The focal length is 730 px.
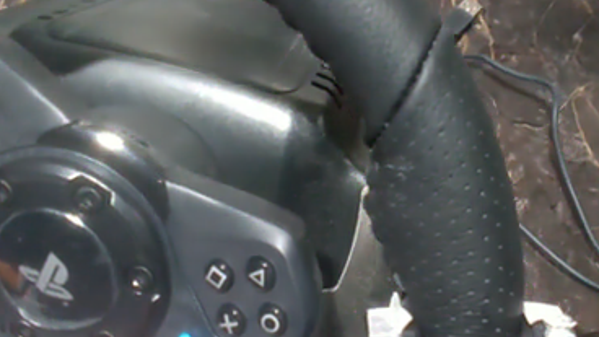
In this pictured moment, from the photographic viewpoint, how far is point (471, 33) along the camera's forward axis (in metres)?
0.474

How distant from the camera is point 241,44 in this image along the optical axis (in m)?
0.296

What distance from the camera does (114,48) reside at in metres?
0.279

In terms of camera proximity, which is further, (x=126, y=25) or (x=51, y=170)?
(x=126, y=25)

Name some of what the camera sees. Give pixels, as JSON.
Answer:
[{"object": "black round steering wheel hub", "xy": [64, 256]}]

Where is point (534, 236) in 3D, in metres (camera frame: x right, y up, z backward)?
(0.131, -0.038, -0.405)

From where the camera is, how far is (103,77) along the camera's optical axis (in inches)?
10.53

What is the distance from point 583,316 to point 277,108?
0.223m

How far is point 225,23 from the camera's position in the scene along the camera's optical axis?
310 millimetres

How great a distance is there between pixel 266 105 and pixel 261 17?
0.074 metres

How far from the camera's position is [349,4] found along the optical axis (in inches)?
6.44

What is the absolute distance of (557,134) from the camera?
1.429ft

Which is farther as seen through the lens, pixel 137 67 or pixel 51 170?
pixel 137 67

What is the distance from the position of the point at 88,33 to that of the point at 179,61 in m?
0.040

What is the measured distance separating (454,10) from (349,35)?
330mm

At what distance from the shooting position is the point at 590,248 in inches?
15.79

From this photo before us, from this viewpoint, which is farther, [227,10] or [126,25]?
[227,10]

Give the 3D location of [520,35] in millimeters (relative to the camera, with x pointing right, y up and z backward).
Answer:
(143, 87, -472)
